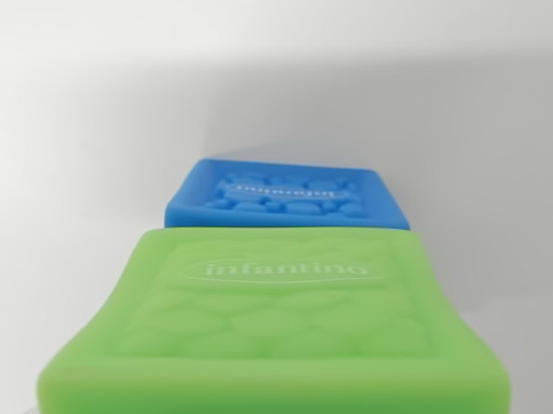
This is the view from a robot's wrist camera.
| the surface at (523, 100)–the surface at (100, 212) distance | 5 in |
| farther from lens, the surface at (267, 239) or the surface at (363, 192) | The surface at (363, 192) |
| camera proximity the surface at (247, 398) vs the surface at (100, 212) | The surface at (247, 398) |
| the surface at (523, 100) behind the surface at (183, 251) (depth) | 2 in |
